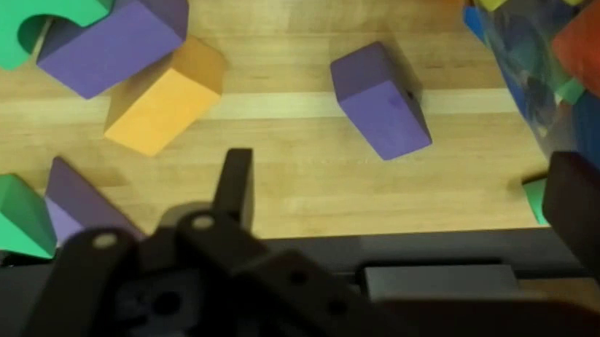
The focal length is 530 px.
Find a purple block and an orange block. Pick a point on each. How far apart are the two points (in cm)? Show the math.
Purple block: at (93, 54), depth ≈ 29.5 cm
Orange block: at (171, 93), depth ≈ 32.5 cm
Difference in the image plane ≈ 4.1 cm
Depth difference = 32.5 − 29.5 = 3.0 cm
Distance = √(difference in the image plane² + depth difference²) = √(4.1² + 3.0²) = 5.1 cm
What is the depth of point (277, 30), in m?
0.34
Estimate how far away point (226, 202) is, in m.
0.12
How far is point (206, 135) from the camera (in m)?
0.41
